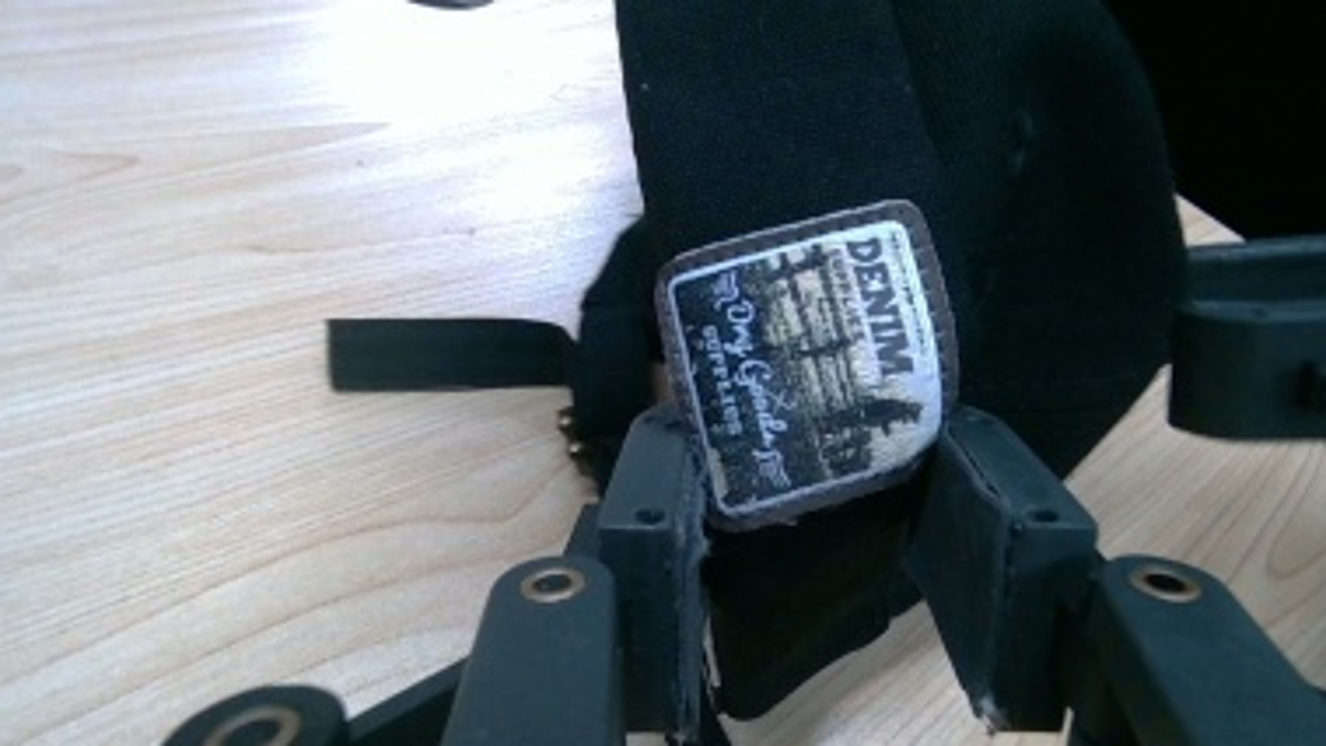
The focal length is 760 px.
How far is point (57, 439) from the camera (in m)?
0.156
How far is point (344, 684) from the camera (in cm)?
13.8
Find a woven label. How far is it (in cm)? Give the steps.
Pixel: (806, 320)
Edge pixels: (681, 400), (951, 327)
Apparent span = √((951 - 681)² + (400 - 327)²) = 280 px
Actual span ≈ 3.1 cm
Distance = focal length × actual span / apparent span = 760 × 3.1 / 280 = 8.4 cm
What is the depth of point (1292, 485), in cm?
23.5
